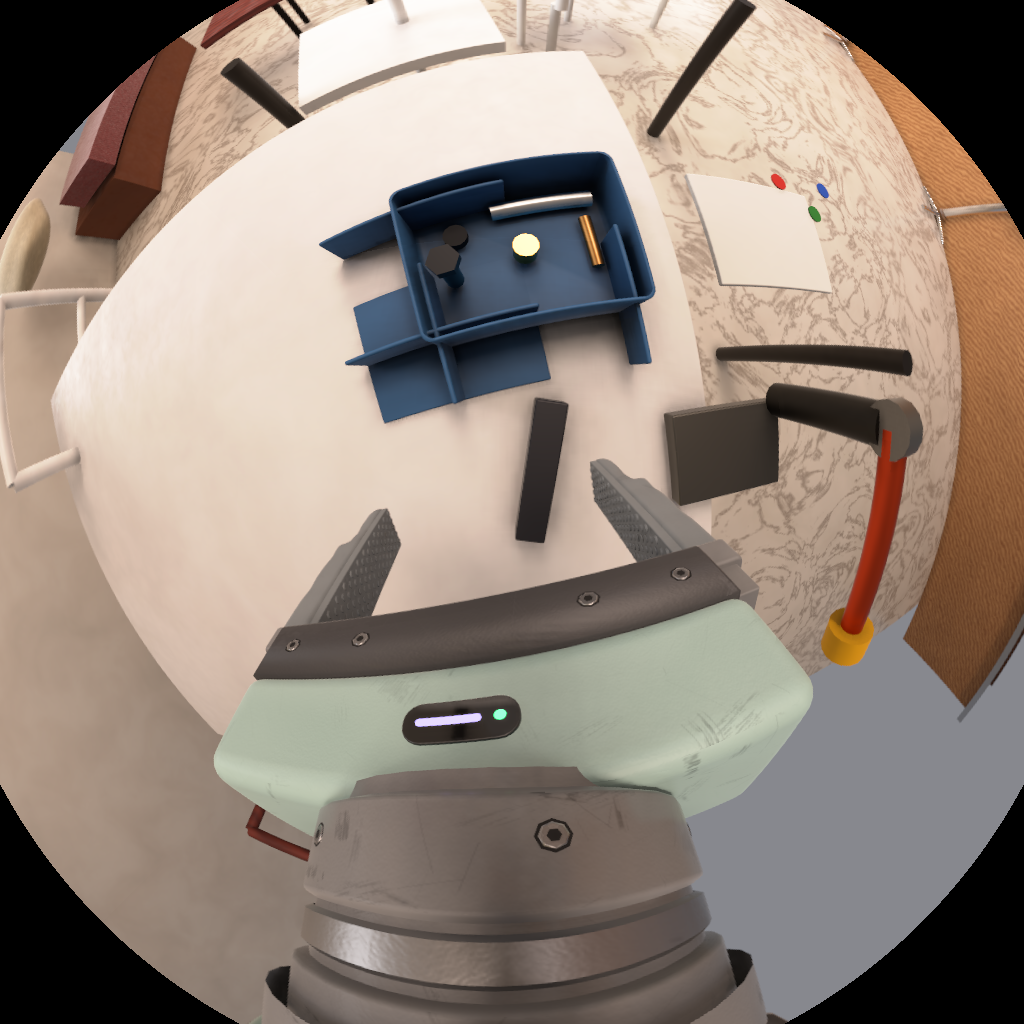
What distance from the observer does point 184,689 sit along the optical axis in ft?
1.768

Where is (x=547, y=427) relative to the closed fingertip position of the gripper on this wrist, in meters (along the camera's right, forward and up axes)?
(0.041, 0.099, 0.066)

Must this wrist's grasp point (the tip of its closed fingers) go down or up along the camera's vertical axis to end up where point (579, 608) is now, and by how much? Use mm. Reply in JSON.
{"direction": "down", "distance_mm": 23}

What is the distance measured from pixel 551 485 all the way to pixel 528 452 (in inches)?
1.40

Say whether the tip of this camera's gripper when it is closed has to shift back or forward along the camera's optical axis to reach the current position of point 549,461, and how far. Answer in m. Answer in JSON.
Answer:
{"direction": "forward", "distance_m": 0.110}

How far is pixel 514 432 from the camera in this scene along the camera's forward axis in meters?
0.314

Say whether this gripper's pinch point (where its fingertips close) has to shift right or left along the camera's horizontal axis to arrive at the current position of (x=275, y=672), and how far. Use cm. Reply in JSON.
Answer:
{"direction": "left", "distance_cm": 4.3}

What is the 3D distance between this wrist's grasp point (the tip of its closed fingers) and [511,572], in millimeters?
196

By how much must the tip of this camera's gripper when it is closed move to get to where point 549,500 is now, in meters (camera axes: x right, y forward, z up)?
(0.044, 0.123, 0.006)

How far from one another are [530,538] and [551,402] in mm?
124

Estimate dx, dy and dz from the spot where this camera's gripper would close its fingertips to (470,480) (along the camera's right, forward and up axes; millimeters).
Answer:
(-28, 146, 26)

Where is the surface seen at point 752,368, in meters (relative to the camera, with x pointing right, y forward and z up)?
(0.846, 0.955, 0.505)

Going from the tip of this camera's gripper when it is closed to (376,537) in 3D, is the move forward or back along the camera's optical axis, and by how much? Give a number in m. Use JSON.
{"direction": "back", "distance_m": 0.027}

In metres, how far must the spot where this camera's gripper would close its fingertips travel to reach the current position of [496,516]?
0.160

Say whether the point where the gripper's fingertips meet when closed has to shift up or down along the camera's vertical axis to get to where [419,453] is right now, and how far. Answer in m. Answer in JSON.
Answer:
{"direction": "up", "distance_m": 0.052}

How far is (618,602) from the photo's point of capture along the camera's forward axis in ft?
0.212

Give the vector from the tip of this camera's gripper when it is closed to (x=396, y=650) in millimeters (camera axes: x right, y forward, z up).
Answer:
(-12, -121, -32)

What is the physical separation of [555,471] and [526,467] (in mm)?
25

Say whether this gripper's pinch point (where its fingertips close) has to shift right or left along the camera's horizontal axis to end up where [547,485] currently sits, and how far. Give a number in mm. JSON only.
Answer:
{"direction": "right", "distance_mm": 42}

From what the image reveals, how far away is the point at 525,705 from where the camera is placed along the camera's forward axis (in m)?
0.047
